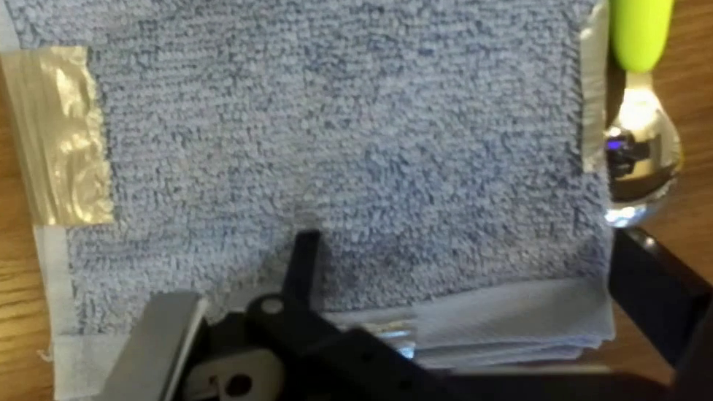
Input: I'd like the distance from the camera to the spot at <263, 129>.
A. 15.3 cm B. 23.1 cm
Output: A. 15.3 cm
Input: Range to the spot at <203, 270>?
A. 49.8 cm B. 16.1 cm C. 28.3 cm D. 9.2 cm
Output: B. 16.1 cm
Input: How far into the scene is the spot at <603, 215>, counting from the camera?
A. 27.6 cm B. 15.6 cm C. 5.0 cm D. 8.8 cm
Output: B. 15.6 cm
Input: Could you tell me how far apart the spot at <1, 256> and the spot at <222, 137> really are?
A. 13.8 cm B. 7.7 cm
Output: B. 7.7 cm
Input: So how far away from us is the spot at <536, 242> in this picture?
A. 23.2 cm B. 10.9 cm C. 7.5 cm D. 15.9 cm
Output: D. 15.9 cm
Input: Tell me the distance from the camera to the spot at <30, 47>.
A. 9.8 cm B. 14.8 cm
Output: B. 14.8 cm
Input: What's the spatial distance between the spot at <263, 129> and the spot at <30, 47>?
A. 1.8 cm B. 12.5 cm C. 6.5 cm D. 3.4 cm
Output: C. 6.5 cm
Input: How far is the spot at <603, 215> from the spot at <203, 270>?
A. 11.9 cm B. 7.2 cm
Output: A. 11.9 cm
